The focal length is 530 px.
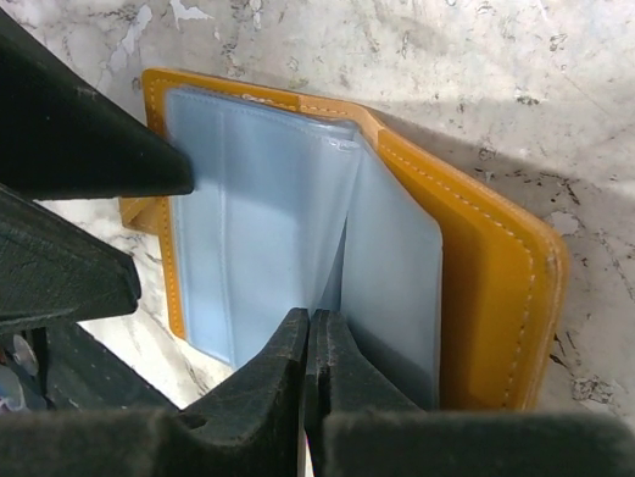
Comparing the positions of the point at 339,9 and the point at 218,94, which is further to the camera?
the point at 218,94

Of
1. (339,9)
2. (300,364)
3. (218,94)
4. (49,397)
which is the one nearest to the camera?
(300,364)

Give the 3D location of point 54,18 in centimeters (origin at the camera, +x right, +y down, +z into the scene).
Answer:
(-10.7, -9.0, 22.2)

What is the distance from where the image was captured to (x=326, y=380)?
0.091 metres

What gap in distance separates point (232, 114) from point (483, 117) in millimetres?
70

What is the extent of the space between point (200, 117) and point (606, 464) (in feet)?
0.480

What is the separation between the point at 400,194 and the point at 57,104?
0.338 feet

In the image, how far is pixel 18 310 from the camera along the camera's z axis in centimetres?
11.9

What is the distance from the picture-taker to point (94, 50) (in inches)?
8.24

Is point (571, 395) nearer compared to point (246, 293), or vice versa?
point (571, 395)

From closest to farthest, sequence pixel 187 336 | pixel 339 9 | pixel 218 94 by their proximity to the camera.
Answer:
pixel 339 9
pixel 218 94
pixel 187 336

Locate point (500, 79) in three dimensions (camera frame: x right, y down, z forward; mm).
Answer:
(39, -34, 113)

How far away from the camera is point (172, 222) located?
0.596 feet

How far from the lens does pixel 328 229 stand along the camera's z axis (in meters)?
0.139

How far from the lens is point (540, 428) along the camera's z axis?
32 mm

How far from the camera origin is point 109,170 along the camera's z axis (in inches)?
6.44

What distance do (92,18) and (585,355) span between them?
7.95 inches

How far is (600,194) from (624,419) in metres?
0.052

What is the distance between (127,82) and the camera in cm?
20.1

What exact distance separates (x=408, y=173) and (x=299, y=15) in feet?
0.188

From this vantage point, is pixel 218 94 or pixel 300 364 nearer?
pixel 300 364

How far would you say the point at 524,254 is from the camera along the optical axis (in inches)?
3.88

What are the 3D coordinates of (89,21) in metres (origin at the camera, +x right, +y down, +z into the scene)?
(-0.086, -0.082, 0.205)
